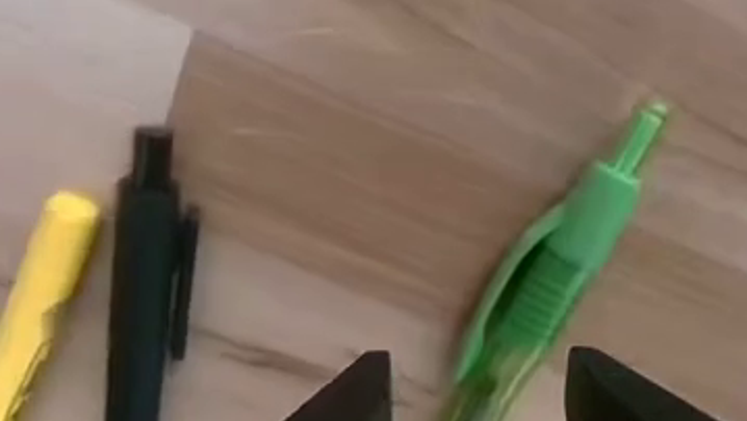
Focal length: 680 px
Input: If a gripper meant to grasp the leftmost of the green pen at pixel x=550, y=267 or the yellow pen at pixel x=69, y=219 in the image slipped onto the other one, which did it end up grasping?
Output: The green pen
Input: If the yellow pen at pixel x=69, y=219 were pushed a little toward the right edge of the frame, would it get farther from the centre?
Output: No
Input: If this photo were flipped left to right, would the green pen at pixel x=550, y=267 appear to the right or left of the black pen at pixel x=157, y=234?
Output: Left
